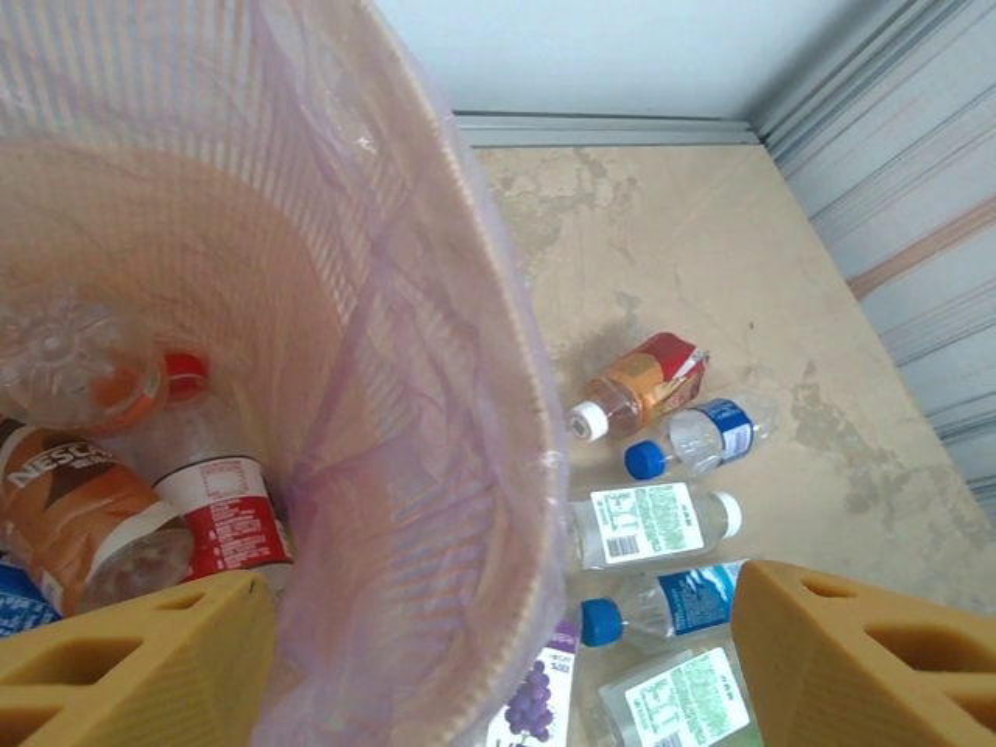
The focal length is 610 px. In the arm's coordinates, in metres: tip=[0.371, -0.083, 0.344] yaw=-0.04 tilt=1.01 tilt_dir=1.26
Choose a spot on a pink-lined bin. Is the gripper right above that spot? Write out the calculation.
Pink-lined bin: at (389, 389)
Spot straight below the gripper: (278, 666)
Gap right in the image ~ 0.002 m
Gap up in the image ~ 0.079 m
Image right, in the arm's axes = (cos(yaw), sin(yaw)) = (cos(-0.04), sin(-0.04)) = (0.999, -0.040)
Image up, in the arm's axes = (-sin(yaw), cos(yaw)) = (0.040, 0.999)
Move = gap right * image right + gap up * image up = 0.002 * (0.999, -0.040) + 0.079 * (0.040, 0.999) = (0.005, 0.079) m
Target = tip + move = (0.371, -0.083) + (0.005, 0.079) = (0.376, -0.004) m
Length of the move = sqrt(0.005**2 + 0.079**2) = 0.079 m
Lined up (within 0.02 m)? 0.079 >= 0.02, so no
